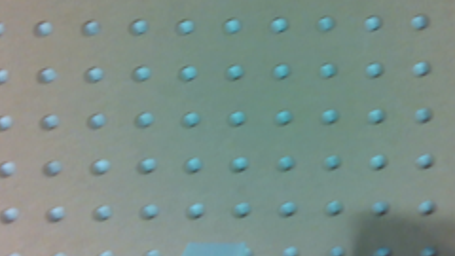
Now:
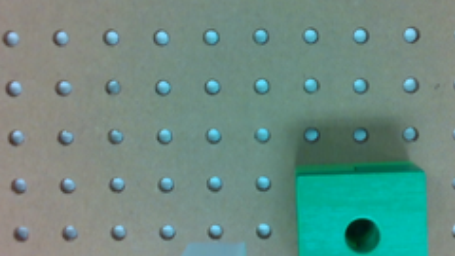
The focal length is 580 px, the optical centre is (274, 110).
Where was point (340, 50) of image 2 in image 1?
out of view
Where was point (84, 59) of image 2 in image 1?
out of view
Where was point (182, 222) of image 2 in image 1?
out of view
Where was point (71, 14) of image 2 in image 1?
out of view
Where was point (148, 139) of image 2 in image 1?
out of view
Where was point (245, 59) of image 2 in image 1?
out of view
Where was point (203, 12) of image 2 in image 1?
out of view
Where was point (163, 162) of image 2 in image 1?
out of view
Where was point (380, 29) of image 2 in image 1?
out of view
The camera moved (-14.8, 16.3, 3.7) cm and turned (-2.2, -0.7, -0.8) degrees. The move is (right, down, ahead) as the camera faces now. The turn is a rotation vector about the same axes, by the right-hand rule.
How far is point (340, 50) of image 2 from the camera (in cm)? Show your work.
Same point in image 1: out of view, so can't triangulate
Estimated depth ≈ 28.6 cm
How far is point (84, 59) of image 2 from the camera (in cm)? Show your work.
Same point in image 1: out of view, so can't triangulate
Estimated depth ≈ 28.8 cm
